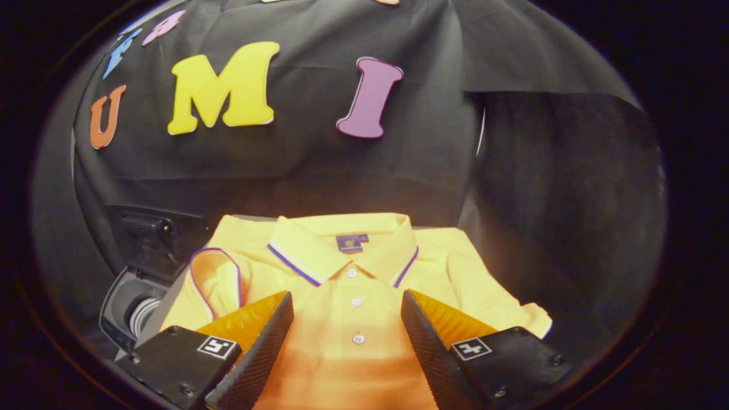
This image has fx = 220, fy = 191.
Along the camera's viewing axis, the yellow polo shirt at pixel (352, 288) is 17.8 centimetres out.
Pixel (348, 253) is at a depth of 21.9 centimetres.
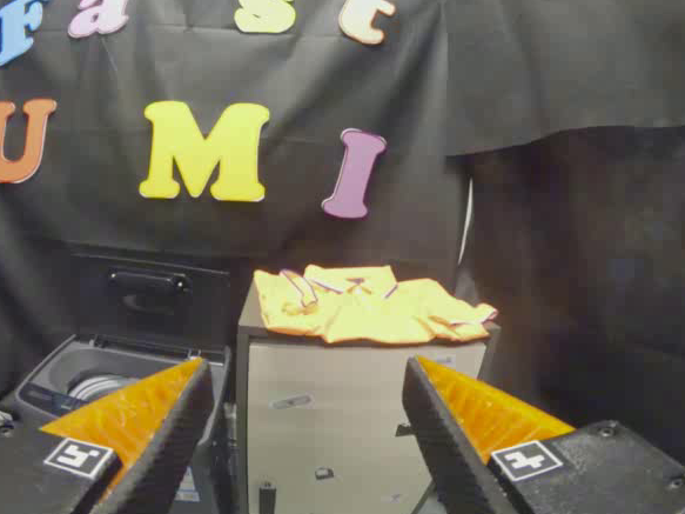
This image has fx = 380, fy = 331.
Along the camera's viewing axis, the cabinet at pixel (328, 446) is 56.0 centimetres out.
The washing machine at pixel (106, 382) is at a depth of 66.4 centimetres.
